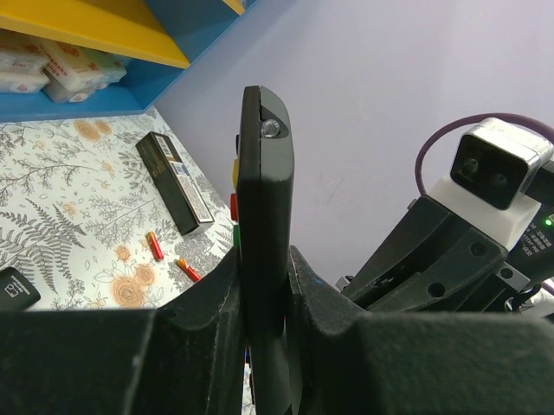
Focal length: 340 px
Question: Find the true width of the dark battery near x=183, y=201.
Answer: Just about 5.7 cm.

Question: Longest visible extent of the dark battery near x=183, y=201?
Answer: About 18.9 cm, I think.

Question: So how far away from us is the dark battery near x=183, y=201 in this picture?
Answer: It's 54.7 cm away.

